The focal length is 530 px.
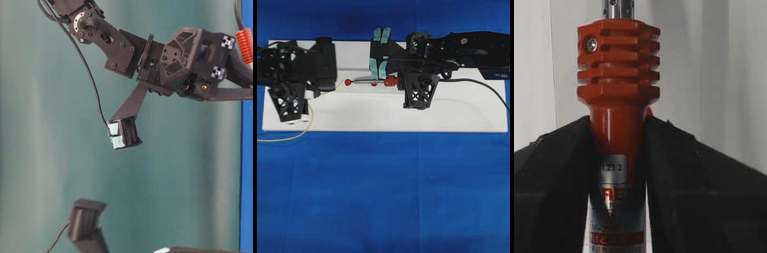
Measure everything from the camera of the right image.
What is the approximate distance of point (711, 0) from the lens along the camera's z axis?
21.8cm

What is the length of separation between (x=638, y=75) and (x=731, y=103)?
90mm

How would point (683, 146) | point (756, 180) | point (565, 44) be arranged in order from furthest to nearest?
point (565, 44) → point (683, 146) → point (756, 180)

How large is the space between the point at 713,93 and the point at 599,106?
89 mm

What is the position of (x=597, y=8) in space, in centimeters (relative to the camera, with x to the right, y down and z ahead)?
(-1.7, -4.6, 20.3)

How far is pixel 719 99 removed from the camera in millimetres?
227

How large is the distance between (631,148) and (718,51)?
0.091m

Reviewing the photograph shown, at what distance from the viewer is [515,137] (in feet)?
0.735

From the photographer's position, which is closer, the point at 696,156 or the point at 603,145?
the point at 696,156

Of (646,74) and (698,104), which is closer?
(646,74)

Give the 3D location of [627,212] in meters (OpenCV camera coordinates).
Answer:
(-0.004, 0.024, 0.146)

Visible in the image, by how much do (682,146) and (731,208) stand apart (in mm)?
36

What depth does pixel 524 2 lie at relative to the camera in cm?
21.2

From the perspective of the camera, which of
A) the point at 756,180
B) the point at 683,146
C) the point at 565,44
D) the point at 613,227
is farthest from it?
the point at 565,44

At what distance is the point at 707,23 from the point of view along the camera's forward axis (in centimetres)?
21.9

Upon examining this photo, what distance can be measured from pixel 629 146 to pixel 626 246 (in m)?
0.027

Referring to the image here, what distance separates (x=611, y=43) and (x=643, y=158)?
1.32 inches

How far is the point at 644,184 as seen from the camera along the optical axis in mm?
150

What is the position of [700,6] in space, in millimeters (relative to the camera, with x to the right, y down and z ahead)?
(24, -48, 210)

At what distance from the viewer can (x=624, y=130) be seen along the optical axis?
0.147 metres

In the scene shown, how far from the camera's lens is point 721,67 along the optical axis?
0.736ft

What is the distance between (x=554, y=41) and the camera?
0.206 m
